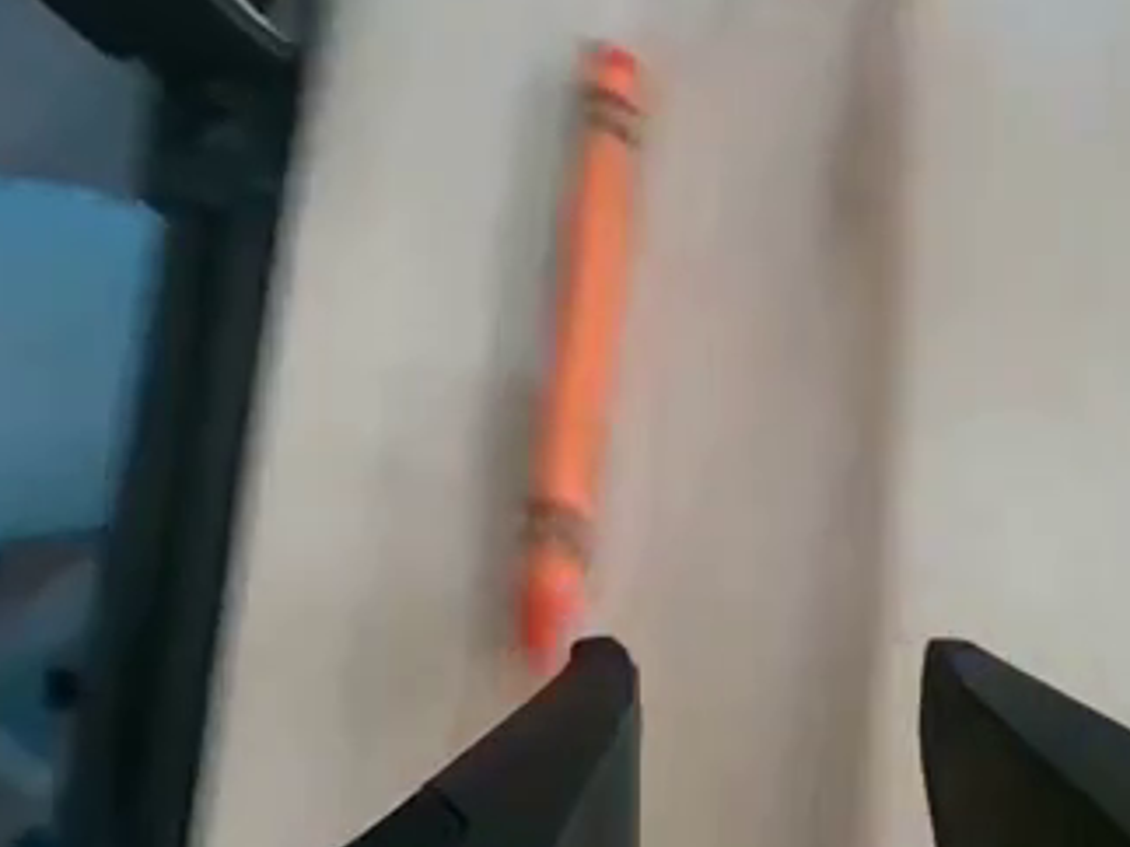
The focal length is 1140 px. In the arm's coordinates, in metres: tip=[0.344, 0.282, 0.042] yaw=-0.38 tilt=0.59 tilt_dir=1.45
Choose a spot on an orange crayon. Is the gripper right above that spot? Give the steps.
Orange crayon: at (568, 351)
Going straight down, the gripper lands at: (829, 697)
Offset right in the picture ≈ -0.035 m
Offset up in the picture ≈ 0.048 m
Picture right, in the arm's axes = (cos(yaw), sin(yaw)) = (cos(-0.38), sin(-0.38)) = (0.929, -0.371)
Picture up, in the arm's axes = (-sin(yaw), cos(yaw)) = (0.371, 0.929)
Move = offset right · picture right + offset up · picture up = -0.035 · (0.929, -0.371) + 0.048 · (0.371, 0.929) = (-0.015, 0.058) m
New position = tip + move = (0.344, 0.282) + (-0.015, 0.058) = (0.329, 0.340) m
Distance to move = √((-0.015)² + 0.058²) = 0.060 m
Lined up (within 0.02 m)? 0.060 ≥ 0.02, so no
